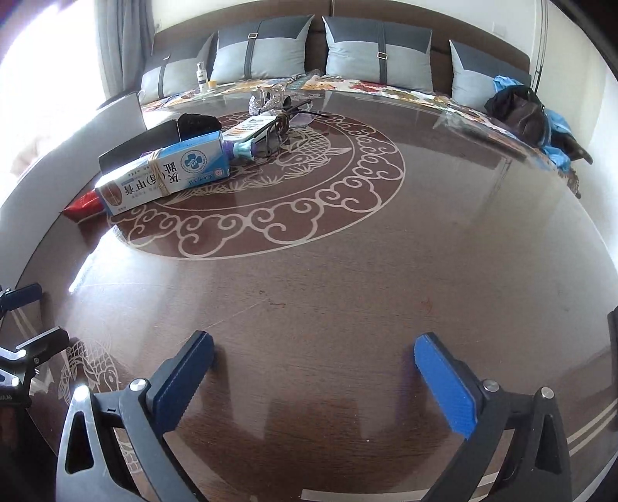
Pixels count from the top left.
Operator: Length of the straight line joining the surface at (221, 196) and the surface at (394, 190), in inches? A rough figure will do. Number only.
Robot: 6
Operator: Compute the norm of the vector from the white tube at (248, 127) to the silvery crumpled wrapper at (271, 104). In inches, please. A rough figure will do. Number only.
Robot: 3
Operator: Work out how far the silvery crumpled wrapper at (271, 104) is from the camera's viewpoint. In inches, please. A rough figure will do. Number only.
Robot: 11
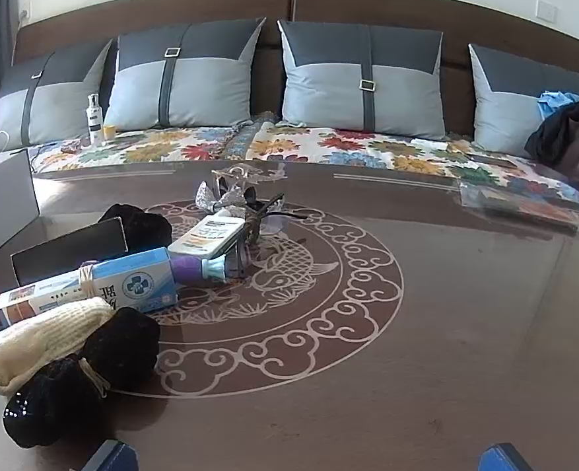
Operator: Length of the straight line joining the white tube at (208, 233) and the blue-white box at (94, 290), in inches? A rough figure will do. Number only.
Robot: 6
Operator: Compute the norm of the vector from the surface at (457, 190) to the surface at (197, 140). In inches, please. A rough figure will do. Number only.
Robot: 31
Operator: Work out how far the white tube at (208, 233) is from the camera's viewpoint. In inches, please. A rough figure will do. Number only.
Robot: 15
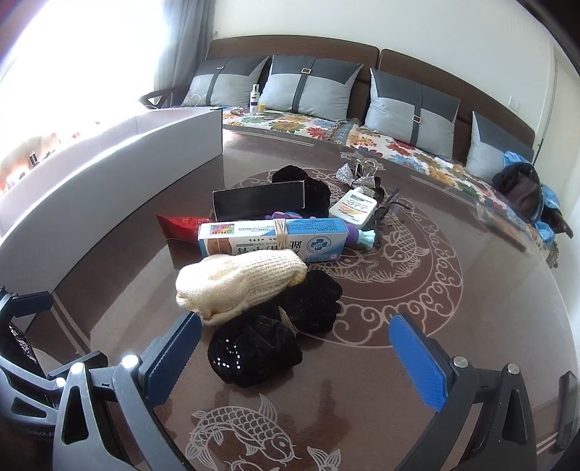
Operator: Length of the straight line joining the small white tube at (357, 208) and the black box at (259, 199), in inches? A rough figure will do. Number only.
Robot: 5
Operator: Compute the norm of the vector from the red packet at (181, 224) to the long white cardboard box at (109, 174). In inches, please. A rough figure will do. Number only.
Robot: 5
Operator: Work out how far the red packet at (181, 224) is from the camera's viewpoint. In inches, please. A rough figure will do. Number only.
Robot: 8
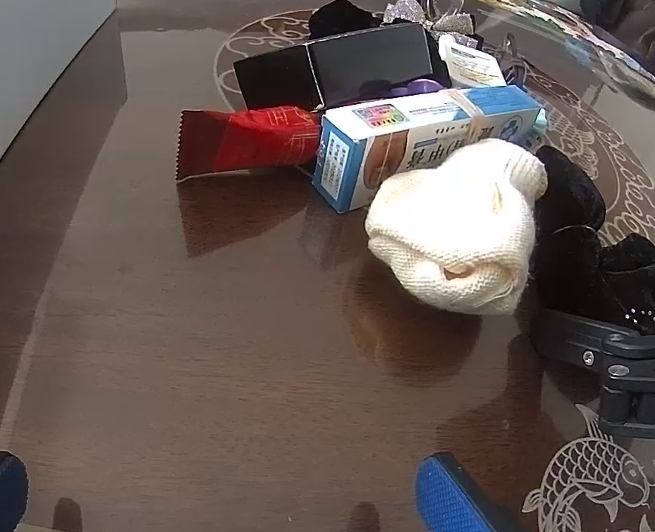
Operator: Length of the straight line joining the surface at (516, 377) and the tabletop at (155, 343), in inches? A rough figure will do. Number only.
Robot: 5
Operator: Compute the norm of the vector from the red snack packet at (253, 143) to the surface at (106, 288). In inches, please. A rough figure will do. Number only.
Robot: 3
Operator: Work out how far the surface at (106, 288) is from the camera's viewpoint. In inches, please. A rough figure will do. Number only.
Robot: 6
